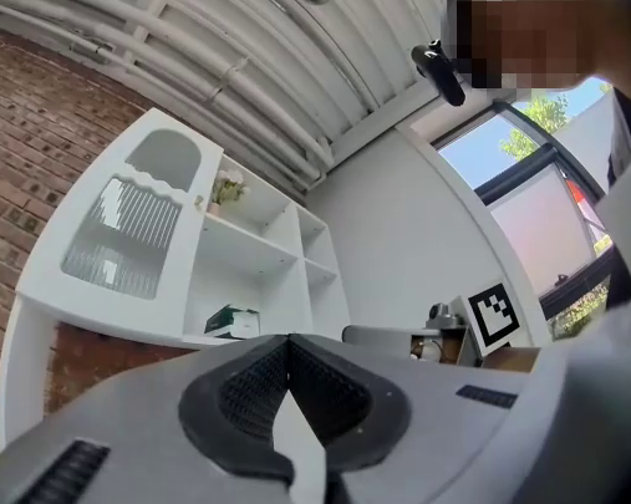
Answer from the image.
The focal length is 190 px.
Distance of the spot at <321, 161> from the lens in m? Reply in plain English. -> From the viewpoint of this photo, the spot at <321, 161> is 1.51 m away.
Say the depth of the pack @ <230, 321>. Answer in m. Reply in plain English. -> Along the camera's viewing axis, the pack @ <230, 321> is 0.42 m out.
Tell me how far into the scene the spot at <385, 199> sits, measured from the camera. Answer in m. Reply in plain English. -> Measured from the camera, the spot at <385, 199> is 1.38 m away.
Identify whichever of the spot at <321, 110> and the spot at <178, 112> lies farther from the camera. Reply in plain English. -> From the camera's viewpoint, the farther of the spot at <321, 110> and the spot at <178, 112> is the spot at <321, 110>.
checking depth order, the spot at <425, 189> or the spot at <169, 352> nearer the camera? Reply in plain English. -> Between the spot at <169, 352> and the spot at <425, 189>, the nearer to the camera turns out to be the spot at <169, 352>.
Can you tell how far the spot at <375, 87> is from the camera in m? Reply in plain English. -> From where the picture was taken, the spot at <375, 87> is about 1.38 m away.
What distance separates the spot at <321, 161> from the pack @ <230, 321> in m? Reply in plain English. -> The distance of the spot at <321, 161> from the pack @ <230, 321> is about 1.47 m.
